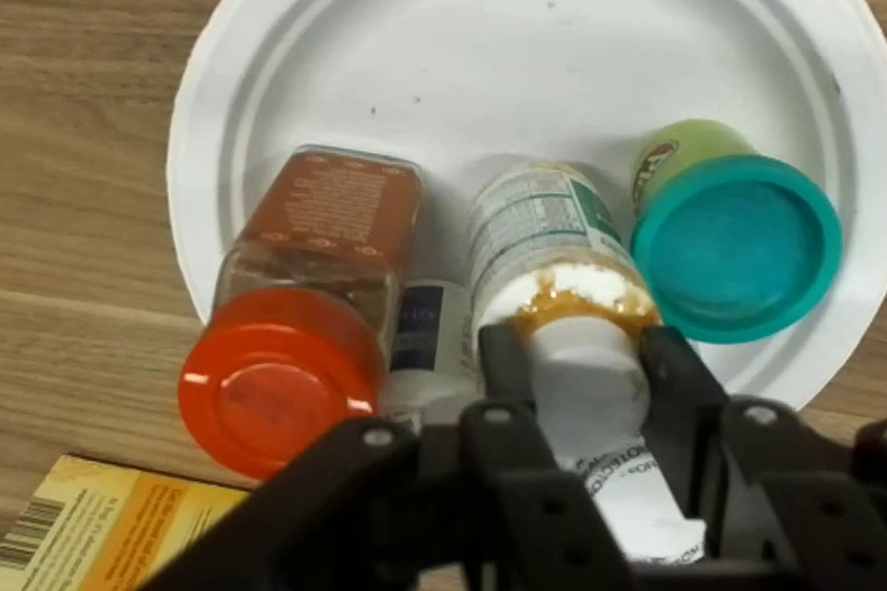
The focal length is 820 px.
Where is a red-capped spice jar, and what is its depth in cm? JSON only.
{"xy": [287, 360], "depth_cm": 17.1}
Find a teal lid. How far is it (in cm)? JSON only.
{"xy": [736, 242], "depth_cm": 20.7}
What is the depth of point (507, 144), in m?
0.257
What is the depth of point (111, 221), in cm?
28.4
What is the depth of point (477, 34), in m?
0.242
